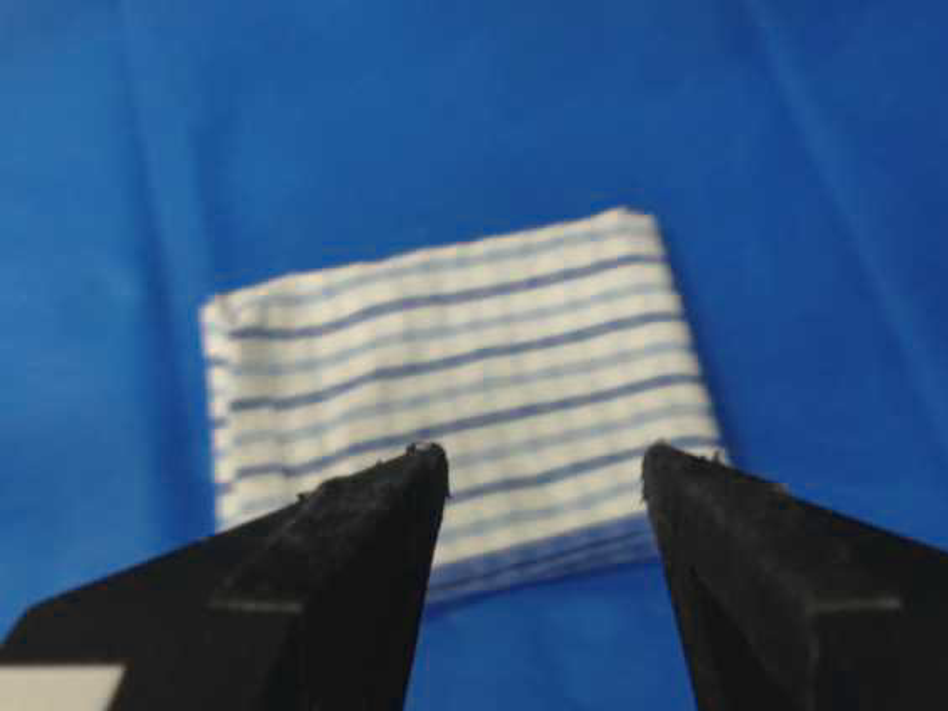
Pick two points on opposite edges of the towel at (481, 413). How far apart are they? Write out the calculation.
True span ≈ 18.2 cm
Edge pixels: (216, 467), (698, 370)
Span in the image = √((698 − 216)² + (467 − 370)²) = 492 px
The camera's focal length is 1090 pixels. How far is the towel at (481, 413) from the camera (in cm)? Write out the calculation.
Distance from the camera = focal length × true span / span in the image = 1090 × 18.2 / 492 = 40.3 cm
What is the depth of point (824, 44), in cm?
48.3
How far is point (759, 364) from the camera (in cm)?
41.7
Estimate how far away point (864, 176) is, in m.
0.453
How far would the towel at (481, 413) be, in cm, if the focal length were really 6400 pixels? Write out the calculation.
Distance from the camera = focal length × true span / span in the image = 6400 × 18.2 / 492 = 236.7 cm
